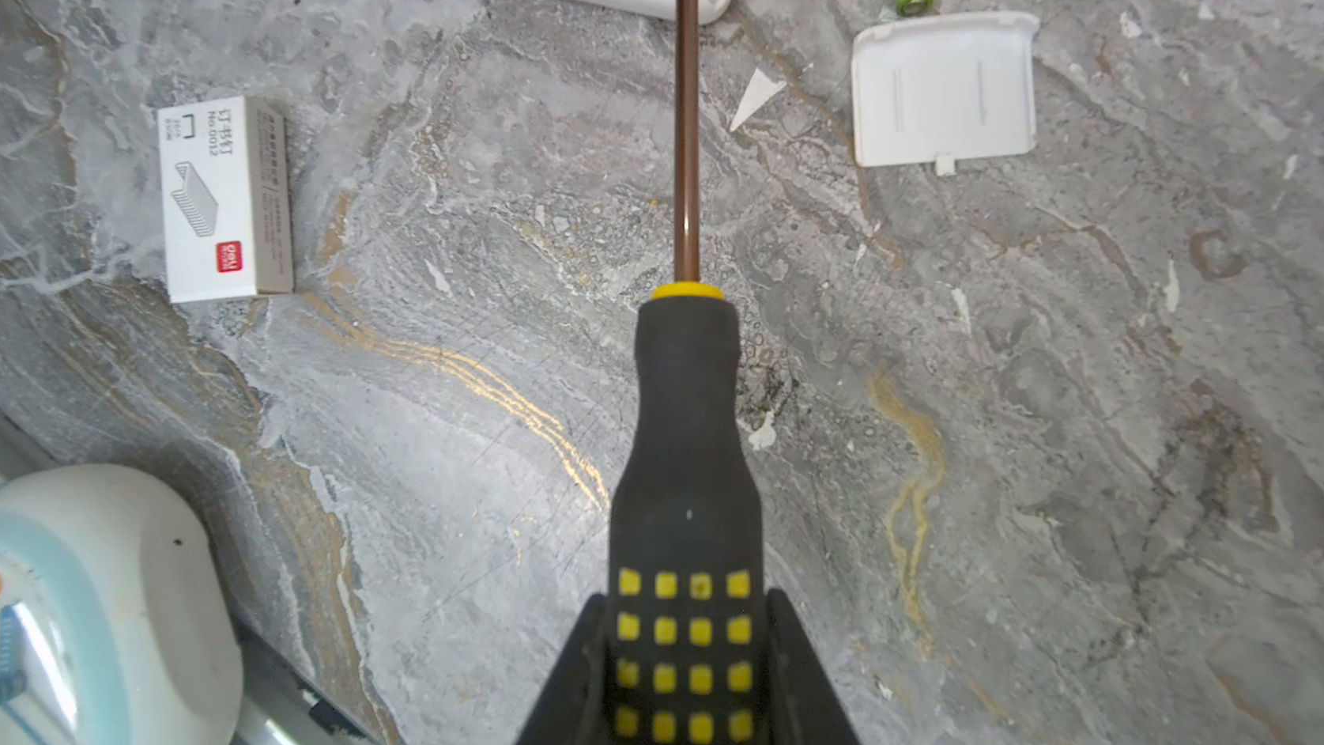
(1) A card covers exactly one half of the image, left or right. Which half must it be if the small white box seen at (220, 138) is showing?
Solution: right
(2) If a marble started at the small white box seen at (220, 138) and rolled straight toward the left edge of the photo, would it cross the photo's centre line?
Solution: no
